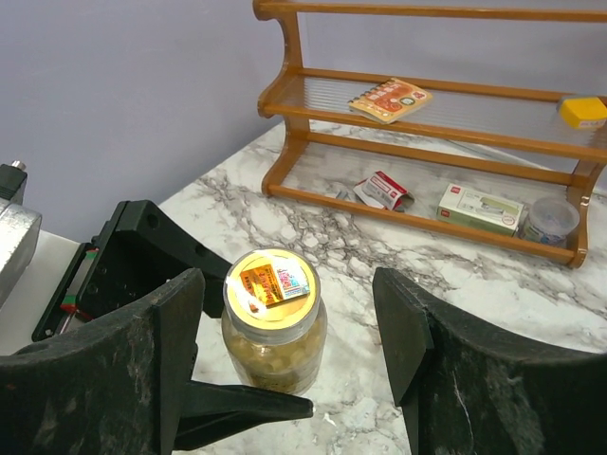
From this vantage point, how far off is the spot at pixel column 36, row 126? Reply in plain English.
The camera is separated from the spot at pixel column 36, row 126 by 53.5 cm.
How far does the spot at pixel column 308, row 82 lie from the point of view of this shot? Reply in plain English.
The picture puts the spot at pixel column 308, row 82 at a depth of 63.4 cm.
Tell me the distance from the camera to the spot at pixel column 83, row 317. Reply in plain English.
The spot at pixel column 83, row 317 lies at roughly 16.3 cm from the camera.
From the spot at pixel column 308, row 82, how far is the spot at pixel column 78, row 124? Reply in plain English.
distance from the spot at pixel column 308, row 82 to the spot at pixel column 78, row 124 is roughly 37.4 cm
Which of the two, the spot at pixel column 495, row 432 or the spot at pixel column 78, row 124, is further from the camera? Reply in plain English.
Of the spot at pixel column 495, row 432 and the spot at pixel column 78, row 124, the one sitting further away is the spot at pixel column 78, row 124.
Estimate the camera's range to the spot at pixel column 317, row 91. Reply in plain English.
The camera's distance to the spot at pixel column 317, row 91 comes out to 61.1 cm.
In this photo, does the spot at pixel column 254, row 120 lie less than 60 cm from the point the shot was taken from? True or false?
false
